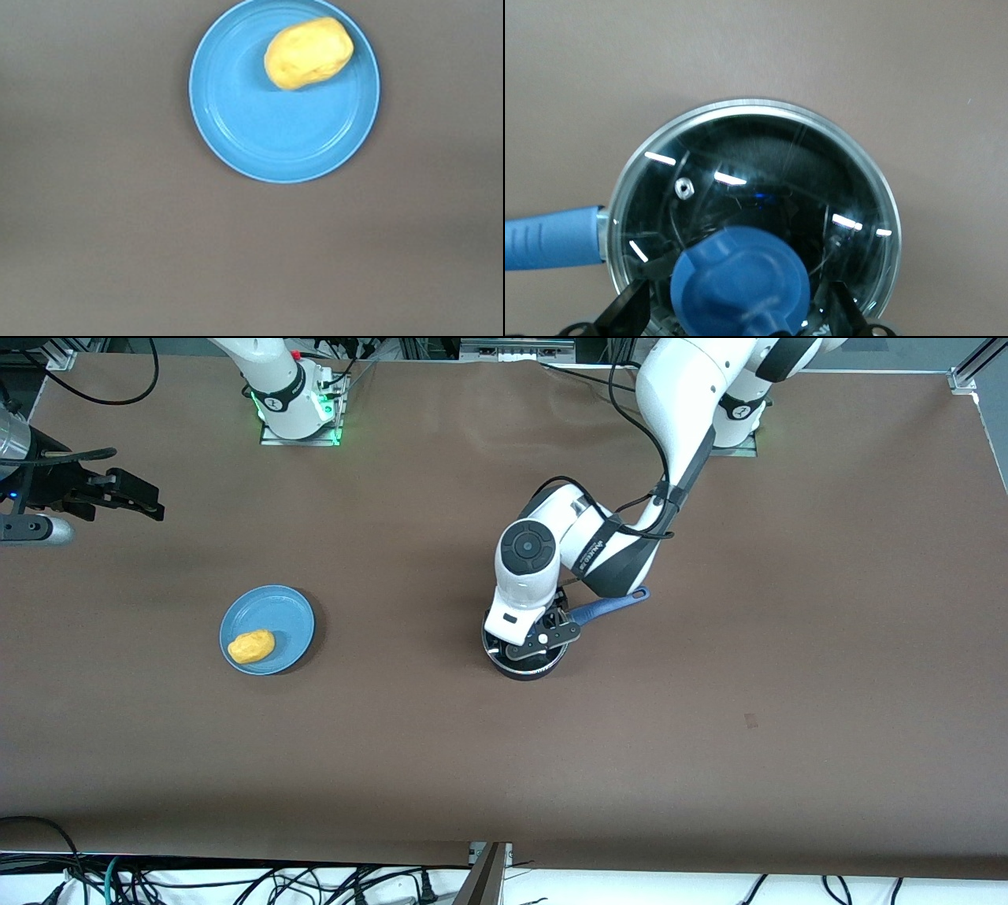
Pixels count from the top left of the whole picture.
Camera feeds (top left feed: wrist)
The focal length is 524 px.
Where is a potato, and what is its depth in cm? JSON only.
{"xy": [308, 52], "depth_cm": 50.5}
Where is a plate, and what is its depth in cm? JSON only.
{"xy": [266, 121], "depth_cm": 56.6}
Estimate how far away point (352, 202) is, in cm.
59.2
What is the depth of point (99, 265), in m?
0.620
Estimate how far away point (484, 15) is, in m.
0.537
